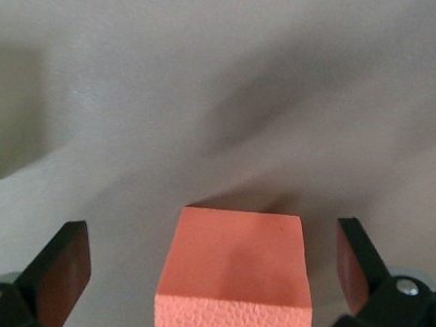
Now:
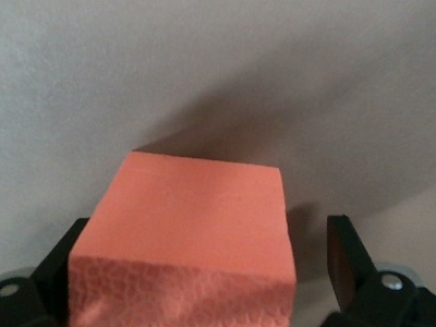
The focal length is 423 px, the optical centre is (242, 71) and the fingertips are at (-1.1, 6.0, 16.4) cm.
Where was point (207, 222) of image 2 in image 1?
[247, 263]
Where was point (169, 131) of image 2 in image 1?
[213, 186]
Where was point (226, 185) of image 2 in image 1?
[259, 234]
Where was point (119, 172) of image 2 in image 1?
[179, 226]
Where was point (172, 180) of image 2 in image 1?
[218, 231]
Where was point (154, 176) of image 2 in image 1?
[205, 227]
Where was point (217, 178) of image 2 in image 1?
[252, 228]
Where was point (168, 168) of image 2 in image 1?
[214, 220]
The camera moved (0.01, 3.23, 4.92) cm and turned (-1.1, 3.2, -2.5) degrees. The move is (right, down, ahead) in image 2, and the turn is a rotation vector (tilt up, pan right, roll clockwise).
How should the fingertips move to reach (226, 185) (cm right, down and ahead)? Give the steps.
In image 1: (259, 234)
Lens distortion: small
Corrected for the turn = (259, 234) rotated by (1.1, -3.2, 2.5) degrees = (228, 225)
Parallax in y = 225 - 185 = 40 px
Pixels from centre = 225 - 71 = 154 px
Depth = (focal length × move down - pixels from centre × move ahead) / parallax = (423 × 3.23 - 154 × 4.92) / 40 = (1366.29 - 757.68) / 40 = 608.61 / 40 = 15.2 cm
Right of the camera = (x - centre x) × depth / focal length = (226 - 242) × 15.2 / 423 = -0.6 cm
Down from the camera = (y - centre y) × depth / focal length = (185 - 71) × 15.2 / 423 = 4.1 cm
From the fingertips = (right, down, depth) - fingertips = (-0.6, 4.1, 15.2) - (-1.1, 6.0, 16.4) = (0.5, -1.9, -1.2) cm
If I closed now, would that point be between the fingertips? no
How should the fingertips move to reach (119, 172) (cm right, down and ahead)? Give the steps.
In image 1: (179, 226)
Lens distortion: small
Corrected for the turn = (179, 226) rotated by (1.1, -3.2, 2.5) degrees = (149, 215)
Parallax in y = 215 - 172 = 43 px
Pixels from centre = 215 - 71 = 144 px
Depth = (focal length × move down - pixels from centre × move ahead) / parallax = (423 × 3.23 - 144 × 4.92) / 43 = (1366.29 - 708.48) / 43 = 657.81 / 43 = 15.3 cm
Right of the camera = (x - centre x) × depth / focal length = (119 - 242) × 15.3 / 423 = -4.4 cm
Down from the camera = (y - centre y) × depth / focal length = (172 - 71) × 15.3 / 423 = 3.7 cm
From the fingertips = (right, down, depth) - fingertips = (-4.4, 3.7, 15.3) - (-1.1, 6.0, 16.4) = (-3.3, -2.3, -1.1) cm
If I closed now, would that point be between the fingertips? no
